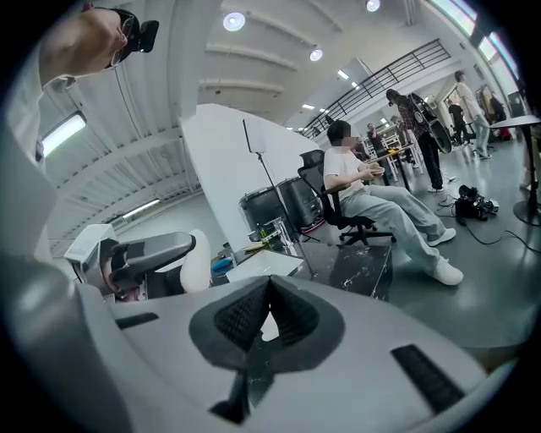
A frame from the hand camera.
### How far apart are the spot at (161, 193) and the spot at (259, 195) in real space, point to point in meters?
Approx. 3.24 metres.

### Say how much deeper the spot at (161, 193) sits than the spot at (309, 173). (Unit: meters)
Approx. 1.76 metres.

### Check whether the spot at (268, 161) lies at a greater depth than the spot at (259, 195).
Yes.

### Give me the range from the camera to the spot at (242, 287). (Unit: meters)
Approx. 0.08 metres.

